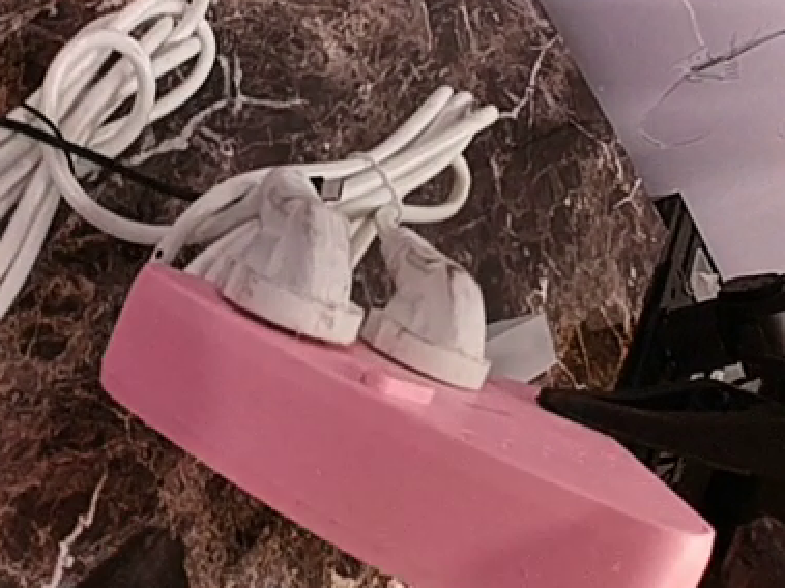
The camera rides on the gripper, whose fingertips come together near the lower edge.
1. The distance from the gripper fingertips to the pink triangular socket block located at x=500, y=508 is what?
24 mm
